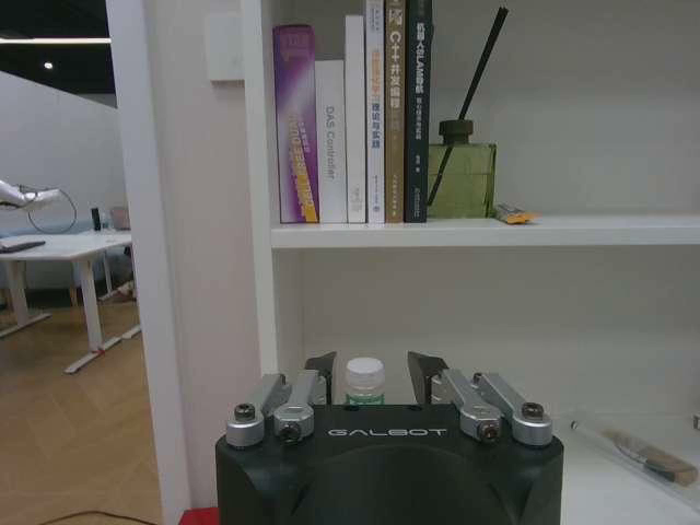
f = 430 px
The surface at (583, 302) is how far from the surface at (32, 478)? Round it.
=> 82 inches
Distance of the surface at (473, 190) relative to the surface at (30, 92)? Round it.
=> 201 inches
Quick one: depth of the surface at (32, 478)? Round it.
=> 67 inches
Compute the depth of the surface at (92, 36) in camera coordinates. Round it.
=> 198 inches
